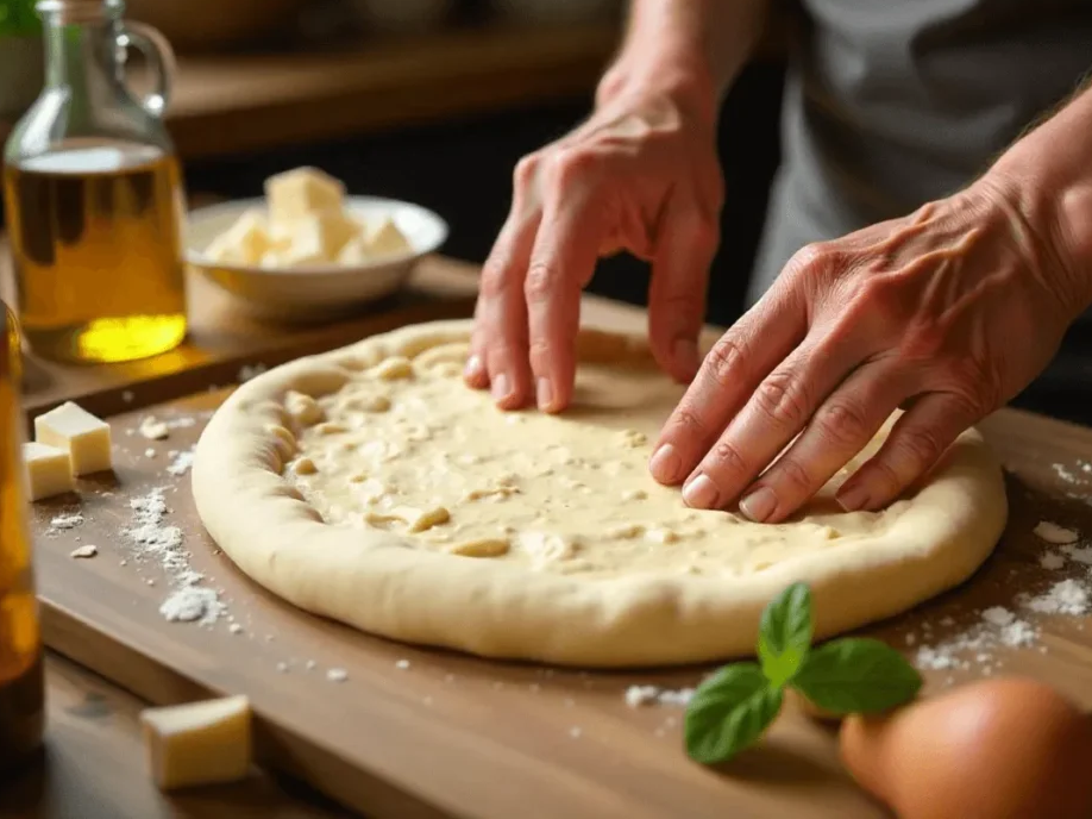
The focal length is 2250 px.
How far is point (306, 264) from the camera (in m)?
1.100
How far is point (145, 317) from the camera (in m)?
1.053
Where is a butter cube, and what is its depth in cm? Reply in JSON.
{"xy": [199, 743], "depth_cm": 70.3}
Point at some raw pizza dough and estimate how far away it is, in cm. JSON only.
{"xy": [540, 516], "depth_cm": 84.4}
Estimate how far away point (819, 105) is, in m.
1.182
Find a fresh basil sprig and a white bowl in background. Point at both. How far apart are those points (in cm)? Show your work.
Fresh basil sprig: at (798, 669), depth: about 69.5 cm
White bowl in background: at (319, 277), depth: about 108.6 cm
Difference in the image plane: about 24.2 cm
Depth difference = 108.6 - 69.5 = 39.1 cm
Distance = sqrt(difference in the image plane^2 + depth difference^2) = sqrt(24.2^2 + 39.1^2) = 46.0 cm
